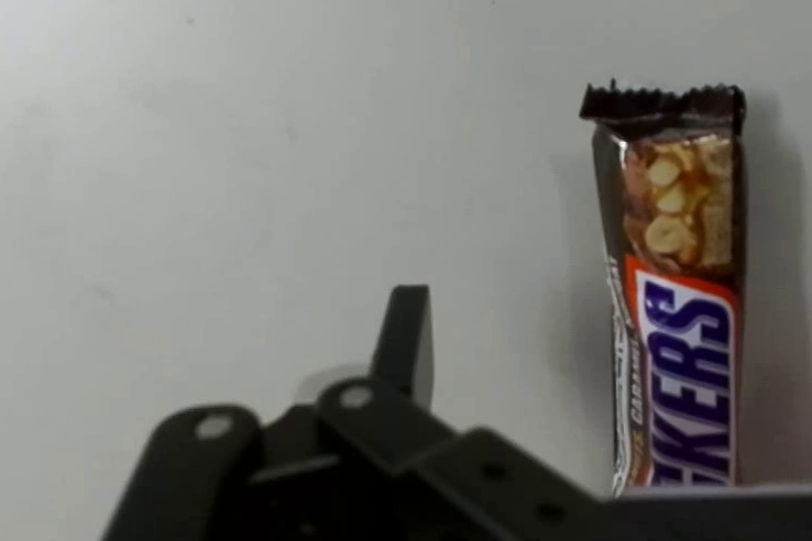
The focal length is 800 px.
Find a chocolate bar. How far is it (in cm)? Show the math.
Position in the image: (667, 146)
Edges: (609, 287), (741, 285)
Apparent span = √((741 − 609)² + (287 − 285)²) = 132 px
True span ≈ 2.7 cm
Distance from the camera = focal length × true span / apparent span = 800 × 2.7 / 132 = 16.4 cm
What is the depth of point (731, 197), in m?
0.160
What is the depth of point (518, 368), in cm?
19.3
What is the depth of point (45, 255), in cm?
19.6
